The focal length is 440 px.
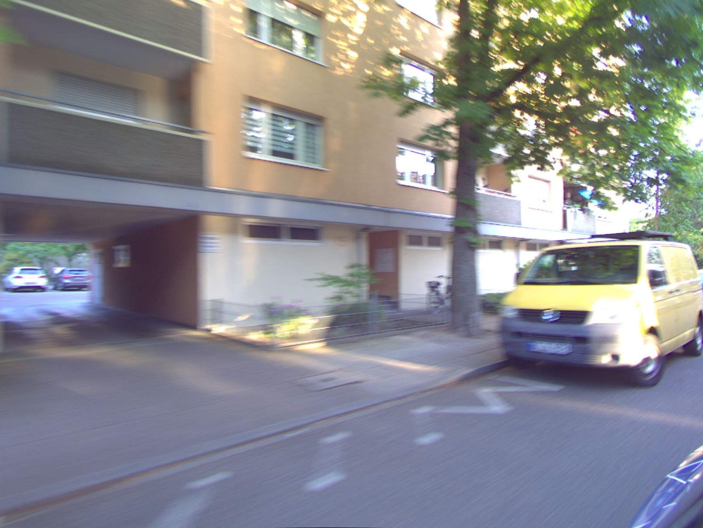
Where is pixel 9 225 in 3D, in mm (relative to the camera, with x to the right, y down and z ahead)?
(-9487, -1013, 11654)

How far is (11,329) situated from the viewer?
958 cm

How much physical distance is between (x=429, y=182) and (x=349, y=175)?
3.93 metres

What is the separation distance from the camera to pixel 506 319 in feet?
21.6

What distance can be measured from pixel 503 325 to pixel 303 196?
20.8 feet

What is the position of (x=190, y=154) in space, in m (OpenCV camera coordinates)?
(-3.34, -2.19, 8.84)

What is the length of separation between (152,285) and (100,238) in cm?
648

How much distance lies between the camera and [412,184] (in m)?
14.1

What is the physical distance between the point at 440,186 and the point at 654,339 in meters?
10.3

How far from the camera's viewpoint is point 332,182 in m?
11.8

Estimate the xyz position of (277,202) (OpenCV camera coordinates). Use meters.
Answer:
(-1.70, -1.36, 9.85)

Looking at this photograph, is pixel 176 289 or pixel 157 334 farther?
pixel 176 289

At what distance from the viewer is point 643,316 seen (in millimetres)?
5622

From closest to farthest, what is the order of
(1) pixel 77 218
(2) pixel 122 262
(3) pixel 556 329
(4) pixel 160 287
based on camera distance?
(3) pixel 556 329
(1) pixel 77 218
(4) pixel 160 287
(2) pixel 122 262

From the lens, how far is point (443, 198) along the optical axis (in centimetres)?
1508

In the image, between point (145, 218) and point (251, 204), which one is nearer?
point (251, 204)

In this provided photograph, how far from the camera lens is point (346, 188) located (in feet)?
40.0

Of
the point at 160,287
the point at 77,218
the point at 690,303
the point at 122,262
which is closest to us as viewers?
the point at 690,303

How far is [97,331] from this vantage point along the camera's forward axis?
9.21 metres

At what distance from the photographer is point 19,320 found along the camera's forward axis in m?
11.3

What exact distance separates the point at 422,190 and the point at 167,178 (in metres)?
8.45

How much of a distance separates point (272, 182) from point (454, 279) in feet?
15.8

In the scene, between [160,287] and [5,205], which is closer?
[5,205]
